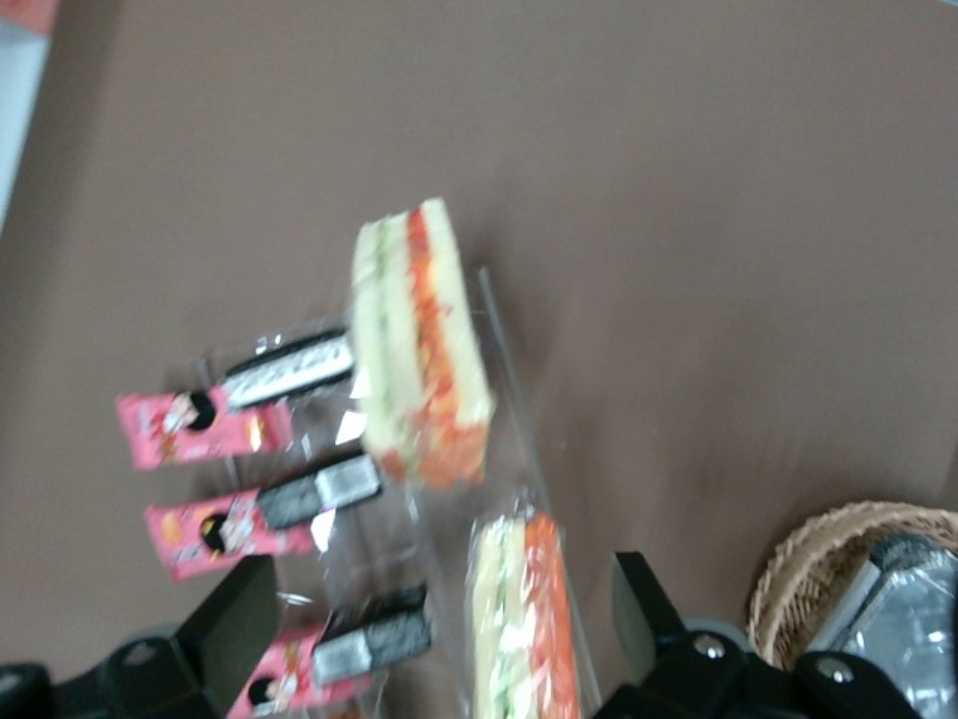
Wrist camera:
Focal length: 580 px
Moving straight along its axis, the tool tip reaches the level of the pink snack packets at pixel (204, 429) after 251 mm.
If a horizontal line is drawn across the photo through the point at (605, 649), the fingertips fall above it.
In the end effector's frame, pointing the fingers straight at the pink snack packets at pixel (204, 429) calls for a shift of 192 mm left and 28 mm down.
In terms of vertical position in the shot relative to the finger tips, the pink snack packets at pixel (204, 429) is further up.
